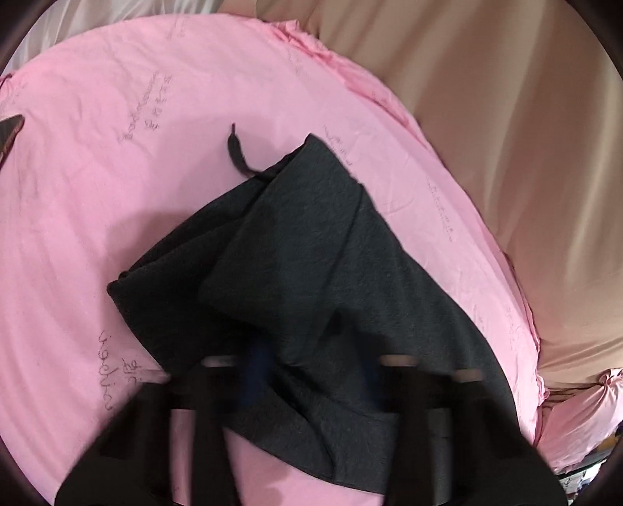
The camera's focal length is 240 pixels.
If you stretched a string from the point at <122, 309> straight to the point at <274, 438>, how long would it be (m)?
Straight-line distance, the point at <122, 309> to the point at <274, 438>: 0.108 m.

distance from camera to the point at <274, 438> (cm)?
The point at <274, 438> sits 10.4 cm from the camera.

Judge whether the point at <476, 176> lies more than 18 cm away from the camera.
Yes

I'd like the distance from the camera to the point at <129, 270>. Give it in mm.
Along the camera's viewing axis, the point at <129, 270> is 100 mm out.

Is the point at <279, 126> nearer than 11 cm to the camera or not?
No

